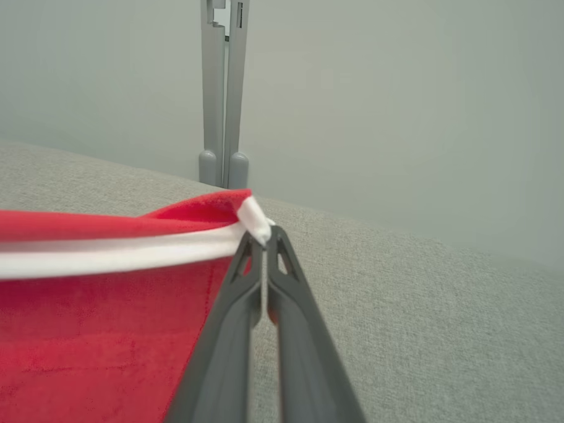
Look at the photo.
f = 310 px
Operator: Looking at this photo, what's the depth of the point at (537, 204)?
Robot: 0.596 m
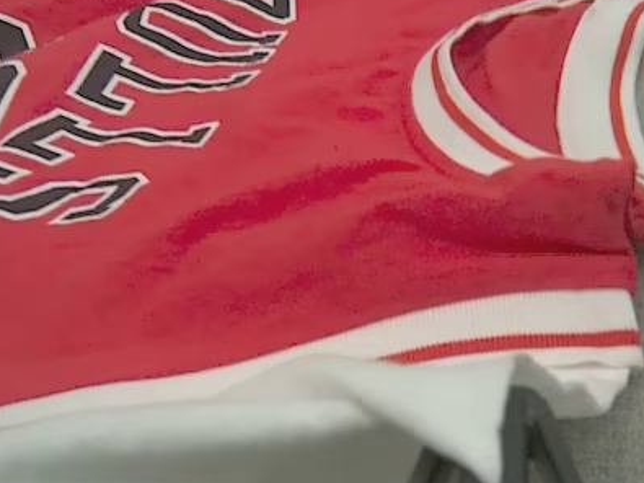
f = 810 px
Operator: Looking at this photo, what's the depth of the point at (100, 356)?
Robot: 0.200 m
